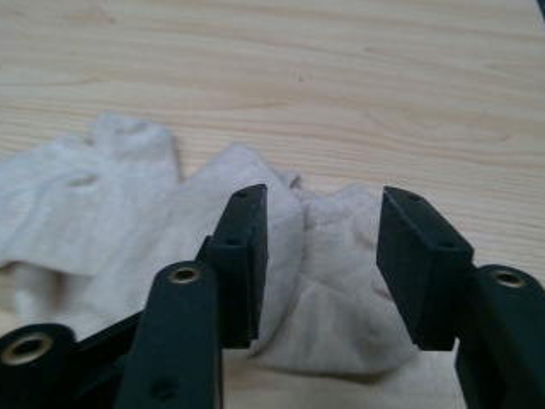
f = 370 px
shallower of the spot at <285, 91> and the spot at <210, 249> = the spot at <210, 249>
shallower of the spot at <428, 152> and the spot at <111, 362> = the spot at <111, 362>
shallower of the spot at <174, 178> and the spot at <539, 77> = the spot at <174, 178>
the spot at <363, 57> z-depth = 231 mm
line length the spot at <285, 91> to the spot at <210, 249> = 158 mm
